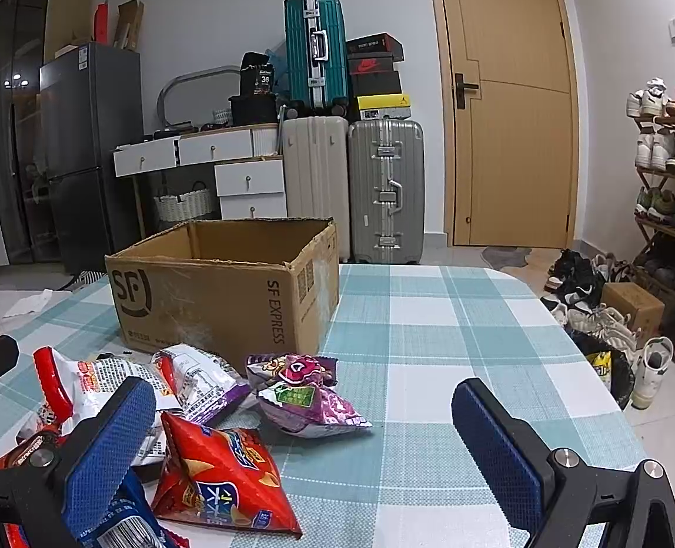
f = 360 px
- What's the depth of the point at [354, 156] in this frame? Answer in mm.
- around 1816 mm
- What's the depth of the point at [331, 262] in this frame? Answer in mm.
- around 393 mm
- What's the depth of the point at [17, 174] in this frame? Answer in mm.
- around 1896 mm
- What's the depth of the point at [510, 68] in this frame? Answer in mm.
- around 2024 mm
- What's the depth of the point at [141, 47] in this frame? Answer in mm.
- around 1969 mm
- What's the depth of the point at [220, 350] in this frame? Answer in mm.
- around 311 mm
